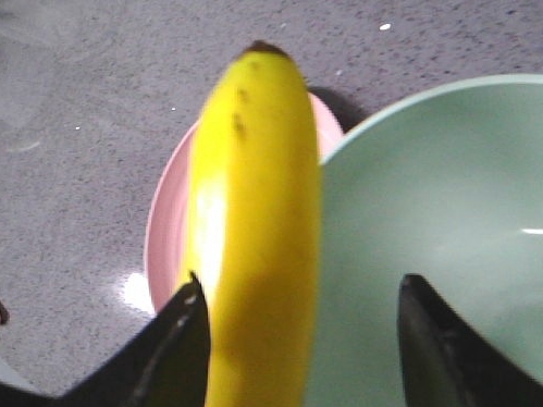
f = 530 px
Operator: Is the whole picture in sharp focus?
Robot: No, the closest things, such as the gripper fingers, look blurry.
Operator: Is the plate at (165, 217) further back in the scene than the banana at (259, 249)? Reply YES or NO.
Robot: YES
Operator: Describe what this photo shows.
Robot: A yellow banana-shaped object with a dark tip is seen close up, above a speckled grey surface. Behind it are a round pink dish and a large pale green dish, and the dark fingers of a gripper reach in from the bottom. Something clear or translucent is partly visible in the top left corner.
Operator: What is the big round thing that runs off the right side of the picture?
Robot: A pale green dish
